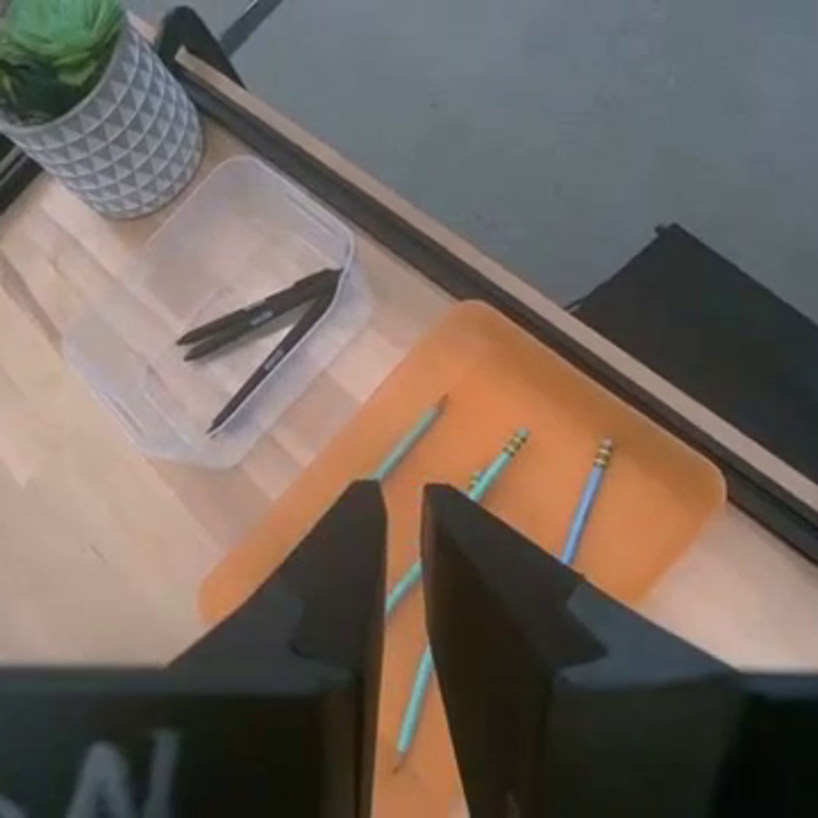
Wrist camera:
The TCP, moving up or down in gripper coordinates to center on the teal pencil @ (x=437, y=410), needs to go 12.0cm down.
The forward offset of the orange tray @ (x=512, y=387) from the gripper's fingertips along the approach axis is 35.2cm.
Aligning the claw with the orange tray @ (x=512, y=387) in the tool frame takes 10.3cm to the right and 10.0cm down.
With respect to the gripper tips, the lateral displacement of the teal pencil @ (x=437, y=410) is 5.6cm to the right.
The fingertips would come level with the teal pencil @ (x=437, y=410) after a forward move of 36.1cm.
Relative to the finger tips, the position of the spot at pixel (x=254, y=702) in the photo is lower.
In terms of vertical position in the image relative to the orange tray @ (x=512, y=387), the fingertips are further down.
